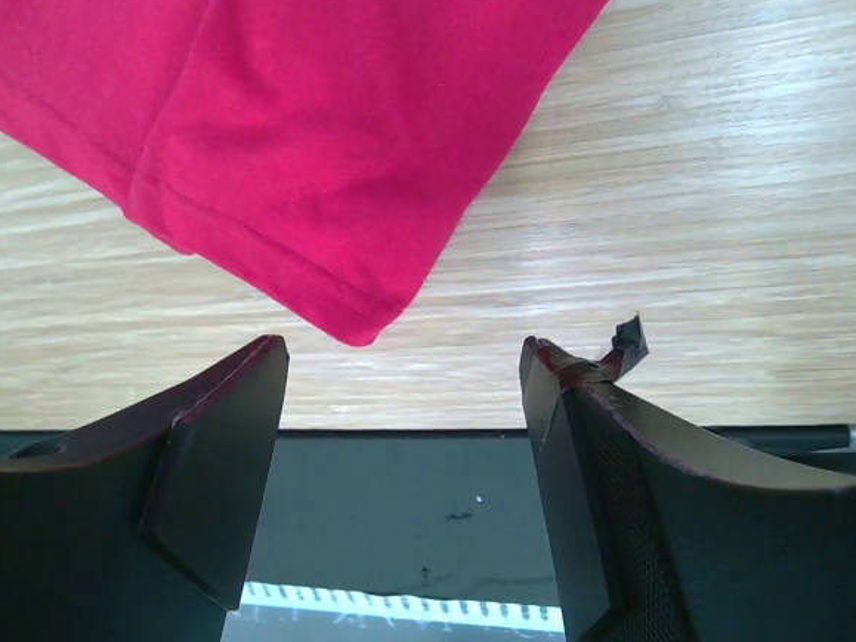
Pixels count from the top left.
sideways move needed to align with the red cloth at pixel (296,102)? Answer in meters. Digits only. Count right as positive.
-0.040
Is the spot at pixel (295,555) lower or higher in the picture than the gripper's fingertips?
lower
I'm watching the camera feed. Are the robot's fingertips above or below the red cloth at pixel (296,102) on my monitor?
below
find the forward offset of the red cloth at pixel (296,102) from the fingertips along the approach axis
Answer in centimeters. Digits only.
10.7
